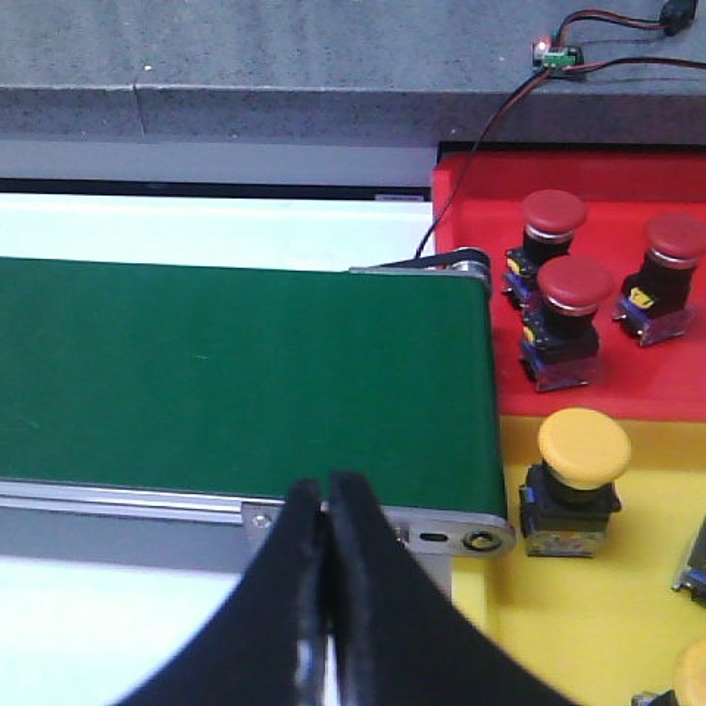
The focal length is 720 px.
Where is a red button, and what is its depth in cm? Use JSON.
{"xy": [552, 209], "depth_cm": 42.3}
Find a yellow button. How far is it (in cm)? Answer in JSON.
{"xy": [584, 444], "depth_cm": 30.6}
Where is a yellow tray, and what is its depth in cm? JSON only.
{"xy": [600, 625], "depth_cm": 32.8}
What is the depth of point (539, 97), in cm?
49.0
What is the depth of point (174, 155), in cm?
56.4
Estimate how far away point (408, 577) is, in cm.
8.2
